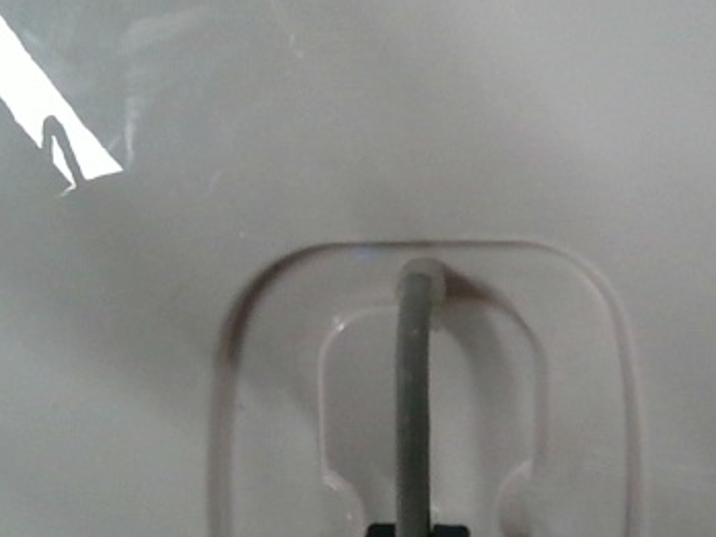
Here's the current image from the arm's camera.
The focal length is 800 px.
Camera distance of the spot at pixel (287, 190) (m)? 0.168
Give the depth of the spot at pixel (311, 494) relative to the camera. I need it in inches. 7.0
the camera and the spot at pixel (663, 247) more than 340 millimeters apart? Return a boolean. false
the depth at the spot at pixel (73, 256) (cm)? 17.3
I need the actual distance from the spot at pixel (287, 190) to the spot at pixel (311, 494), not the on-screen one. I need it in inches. 2.6
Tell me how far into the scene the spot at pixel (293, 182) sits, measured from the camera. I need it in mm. 168
